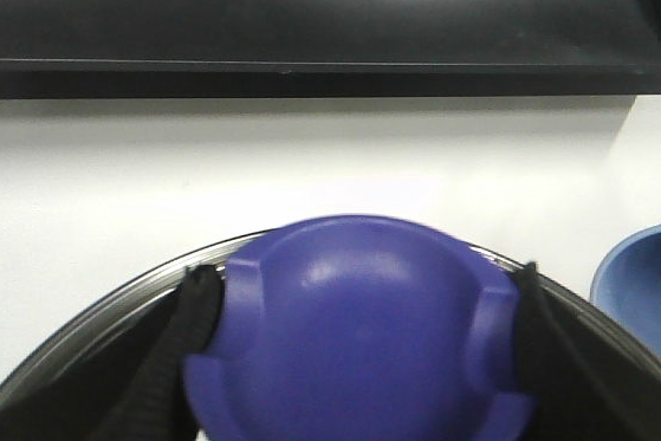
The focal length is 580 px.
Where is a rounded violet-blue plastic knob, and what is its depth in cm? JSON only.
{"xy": [364, 335], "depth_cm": 11.2}
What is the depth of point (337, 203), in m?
0.449
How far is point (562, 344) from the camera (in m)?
0.085
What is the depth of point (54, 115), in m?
0.381
